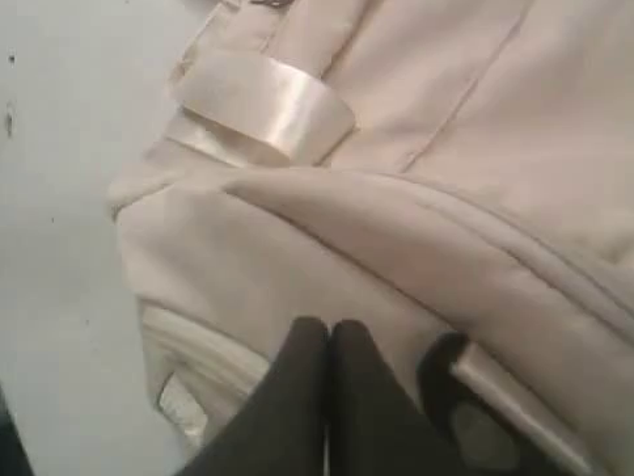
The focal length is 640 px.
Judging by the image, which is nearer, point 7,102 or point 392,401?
point 392,401

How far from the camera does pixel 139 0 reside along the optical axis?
418mm

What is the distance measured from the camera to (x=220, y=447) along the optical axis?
7.8cm

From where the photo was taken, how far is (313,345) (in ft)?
0.345

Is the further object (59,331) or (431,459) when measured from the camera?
(59,331)

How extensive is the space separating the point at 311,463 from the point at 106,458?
31.0 centimetres

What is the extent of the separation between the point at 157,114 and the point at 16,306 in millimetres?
137

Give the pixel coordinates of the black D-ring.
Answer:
(497, 441)

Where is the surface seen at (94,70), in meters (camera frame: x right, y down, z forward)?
(-0.141, -0.107, 0.410)

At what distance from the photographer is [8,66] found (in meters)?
0.424

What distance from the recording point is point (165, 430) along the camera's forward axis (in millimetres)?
349

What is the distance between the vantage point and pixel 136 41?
1.346 ft

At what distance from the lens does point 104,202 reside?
0.385 meters

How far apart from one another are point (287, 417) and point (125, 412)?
0.297 m

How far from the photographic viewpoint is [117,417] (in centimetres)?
35.6

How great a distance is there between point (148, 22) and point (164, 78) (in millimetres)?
43

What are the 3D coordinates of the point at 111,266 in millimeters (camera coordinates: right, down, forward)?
(-118, 16, 376)
